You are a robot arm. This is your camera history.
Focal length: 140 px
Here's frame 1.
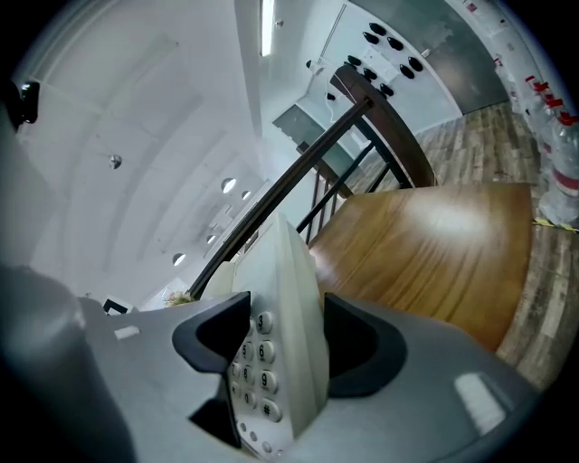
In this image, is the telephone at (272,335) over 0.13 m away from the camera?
no

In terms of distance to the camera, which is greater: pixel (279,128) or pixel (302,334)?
pixel (279,128)

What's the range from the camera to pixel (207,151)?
about 3.63 m

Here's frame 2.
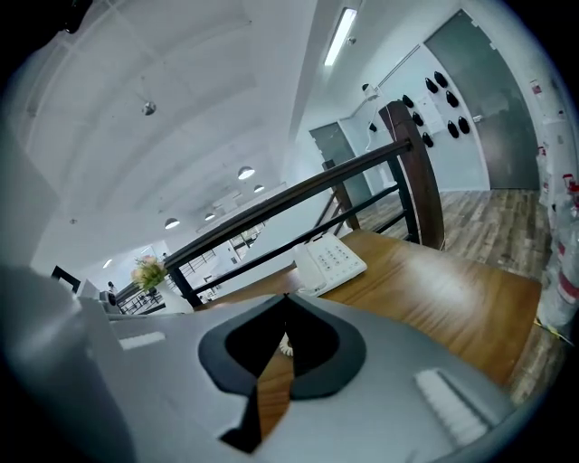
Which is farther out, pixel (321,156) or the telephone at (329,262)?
pixel (321,156)

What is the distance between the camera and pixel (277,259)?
about 2.08 m

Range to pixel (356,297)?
about 0.31 m

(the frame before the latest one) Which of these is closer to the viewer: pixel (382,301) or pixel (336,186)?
pixel (382,301)

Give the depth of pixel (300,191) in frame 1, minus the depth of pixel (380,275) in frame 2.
1.96 m

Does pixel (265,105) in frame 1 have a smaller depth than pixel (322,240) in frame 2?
no

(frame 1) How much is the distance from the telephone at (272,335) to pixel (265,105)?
about 4.66 m

